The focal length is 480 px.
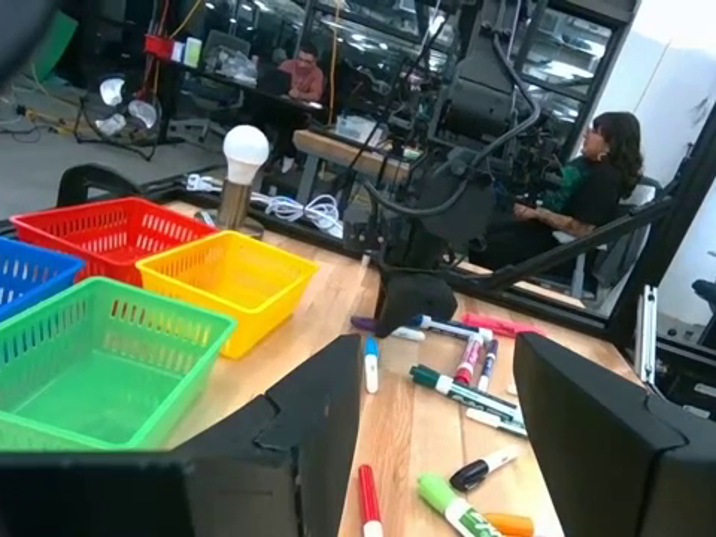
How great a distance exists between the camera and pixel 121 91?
382.2cm

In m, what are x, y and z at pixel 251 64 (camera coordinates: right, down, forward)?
(-0.778, -1.501, 3.649)

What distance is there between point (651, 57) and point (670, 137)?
0.63 meters

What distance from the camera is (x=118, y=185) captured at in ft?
2.17

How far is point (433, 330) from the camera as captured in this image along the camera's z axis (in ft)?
1.94

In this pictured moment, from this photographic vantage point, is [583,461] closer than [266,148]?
Yes

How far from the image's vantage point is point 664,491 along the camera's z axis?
5.4 cm

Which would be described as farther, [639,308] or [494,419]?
[639,308]

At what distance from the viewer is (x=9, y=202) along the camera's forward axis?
8.885 feet

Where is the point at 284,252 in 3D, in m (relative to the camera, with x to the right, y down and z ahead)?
(-0.078, -0.017, 0.530)

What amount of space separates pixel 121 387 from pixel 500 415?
31.5 centimetres

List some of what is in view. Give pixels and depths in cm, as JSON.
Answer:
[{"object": "table", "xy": [425, 425], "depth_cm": 41.0}]

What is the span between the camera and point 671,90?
132.81 inches

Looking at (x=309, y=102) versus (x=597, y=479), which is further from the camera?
(x=309, y=102)

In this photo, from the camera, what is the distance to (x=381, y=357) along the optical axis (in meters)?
0.50

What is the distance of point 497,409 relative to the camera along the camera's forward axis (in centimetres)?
44.0

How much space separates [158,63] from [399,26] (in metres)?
1.85

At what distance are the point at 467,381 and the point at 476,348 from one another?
7.5 cm
